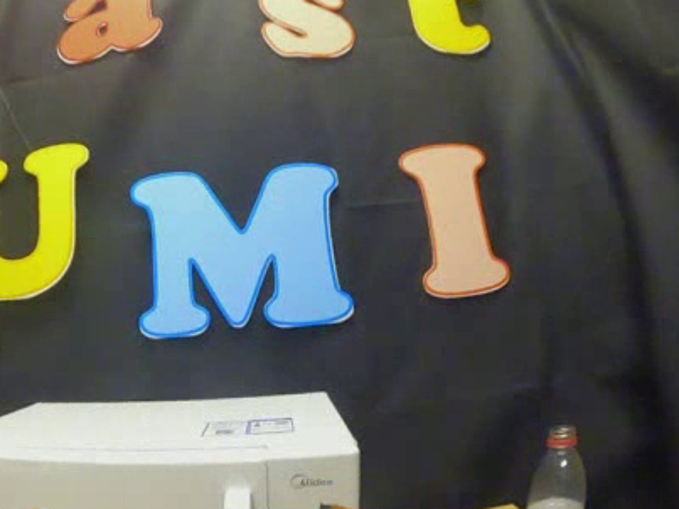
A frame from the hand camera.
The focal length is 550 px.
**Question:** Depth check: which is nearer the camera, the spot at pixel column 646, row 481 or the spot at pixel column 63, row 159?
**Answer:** the spot at pixel column 646, row 481

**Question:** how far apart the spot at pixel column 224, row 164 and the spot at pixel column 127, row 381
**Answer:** 445 mm

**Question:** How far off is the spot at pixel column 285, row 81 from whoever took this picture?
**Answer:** 968 mm

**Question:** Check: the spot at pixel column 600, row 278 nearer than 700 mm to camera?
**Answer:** no

